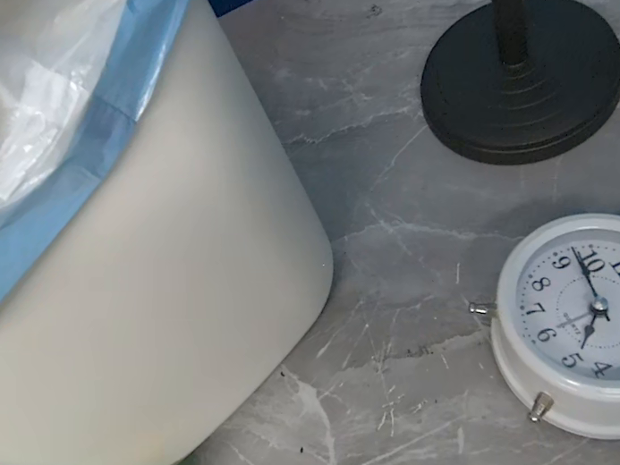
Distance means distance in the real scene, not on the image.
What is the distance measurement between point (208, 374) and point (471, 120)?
0.206 m

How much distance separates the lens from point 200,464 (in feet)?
1.135

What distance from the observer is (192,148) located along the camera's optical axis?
21.3cm

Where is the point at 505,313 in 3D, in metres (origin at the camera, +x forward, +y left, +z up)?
(0.274, -0.084, -0.032)

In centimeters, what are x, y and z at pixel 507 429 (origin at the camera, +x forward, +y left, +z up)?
(30.1, -9.3, -8.8)

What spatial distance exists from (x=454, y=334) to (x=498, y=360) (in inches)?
1.34

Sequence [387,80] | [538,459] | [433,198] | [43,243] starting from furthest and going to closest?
[387,80], [433,198], [538,459], [43,243]

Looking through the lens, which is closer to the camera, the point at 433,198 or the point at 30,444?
the point at 30,444

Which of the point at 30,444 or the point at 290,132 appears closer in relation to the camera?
the point at 30,444

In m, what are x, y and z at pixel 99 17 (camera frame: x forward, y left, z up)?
(0.156, 0.057, 0.054)

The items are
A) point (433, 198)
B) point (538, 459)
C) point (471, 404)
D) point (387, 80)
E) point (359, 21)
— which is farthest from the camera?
point (359, 21)

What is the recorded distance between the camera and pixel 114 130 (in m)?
0.172

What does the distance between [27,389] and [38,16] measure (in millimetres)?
136

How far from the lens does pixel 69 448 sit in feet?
0.876

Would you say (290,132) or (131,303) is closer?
(131,303)

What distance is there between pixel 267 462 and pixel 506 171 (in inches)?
8.14

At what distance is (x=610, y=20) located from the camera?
38.5 centimetres

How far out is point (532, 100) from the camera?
14.01 inches

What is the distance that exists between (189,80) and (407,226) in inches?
7.89

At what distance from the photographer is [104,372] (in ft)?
0.806

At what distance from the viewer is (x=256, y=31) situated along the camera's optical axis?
1.635 feet

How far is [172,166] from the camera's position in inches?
8.20

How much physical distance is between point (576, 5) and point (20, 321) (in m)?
0.352
